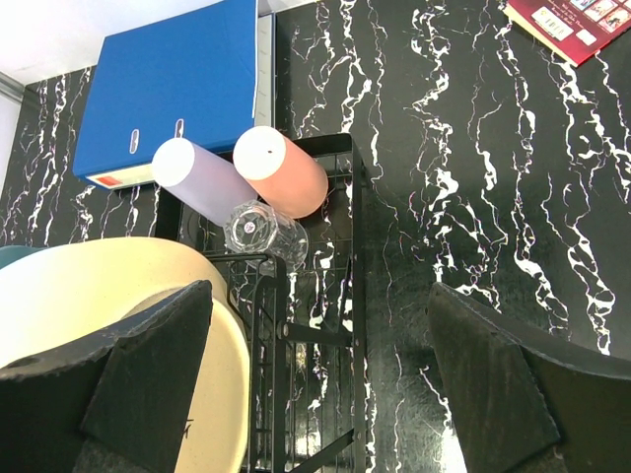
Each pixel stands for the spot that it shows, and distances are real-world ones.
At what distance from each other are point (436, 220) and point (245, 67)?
0.34 m

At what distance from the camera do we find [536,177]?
0.46 meters

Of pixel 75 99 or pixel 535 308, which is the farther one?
pixel 75 99

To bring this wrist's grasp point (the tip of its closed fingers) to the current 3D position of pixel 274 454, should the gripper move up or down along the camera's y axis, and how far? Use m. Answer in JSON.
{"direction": "down", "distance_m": 0.115}

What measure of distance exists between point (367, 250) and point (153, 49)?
0.49m

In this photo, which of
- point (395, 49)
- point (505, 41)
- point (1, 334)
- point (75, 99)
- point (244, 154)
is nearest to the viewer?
point (1, 334)

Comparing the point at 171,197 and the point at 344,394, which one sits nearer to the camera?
the point at 344,394

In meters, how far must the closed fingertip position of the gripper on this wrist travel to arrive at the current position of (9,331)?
0.12

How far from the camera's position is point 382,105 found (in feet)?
1.81

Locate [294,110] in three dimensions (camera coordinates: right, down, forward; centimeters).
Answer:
(-3.9, -20.0, 59.5)

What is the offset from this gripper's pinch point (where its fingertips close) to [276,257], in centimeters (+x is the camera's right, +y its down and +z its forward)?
(-2.8, -0.7, 12.2)

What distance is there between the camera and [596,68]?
47.1 cm

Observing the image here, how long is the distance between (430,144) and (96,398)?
50.4 centimetres

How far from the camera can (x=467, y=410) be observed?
10.7cm

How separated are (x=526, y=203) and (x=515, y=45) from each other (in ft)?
0.73

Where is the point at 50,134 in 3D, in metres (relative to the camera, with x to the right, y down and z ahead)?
(-0.538, -0.213, 0.765)

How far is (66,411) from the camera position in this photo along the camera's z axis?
67mm

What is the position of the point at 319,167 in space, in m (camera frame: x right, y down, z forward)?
(0.001, -0.094, 0.493)

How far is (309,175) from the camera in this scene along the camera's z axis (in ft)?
1.51

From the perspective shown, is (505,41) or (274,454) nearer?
(274,454)

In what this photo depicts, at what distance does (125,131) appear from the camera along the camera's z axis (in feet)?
1.94

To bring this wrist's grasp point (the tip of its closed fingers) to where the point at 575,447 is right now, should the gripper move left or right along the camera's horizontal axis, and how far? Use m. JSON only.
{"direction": "right", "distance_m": 0.044}

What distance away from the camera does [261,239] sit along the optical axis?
43.4 centimetres

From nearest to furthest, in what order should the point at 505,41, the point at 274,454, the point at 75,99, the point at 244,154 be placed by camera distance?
the point at 274,454
the point at 244,154
the point at 505,41
the point at 75,99

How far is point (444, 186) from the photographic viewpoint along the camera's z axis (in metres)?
0.49

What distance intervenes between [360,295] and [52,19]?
2.328 ft

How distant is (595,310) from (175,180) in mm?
482
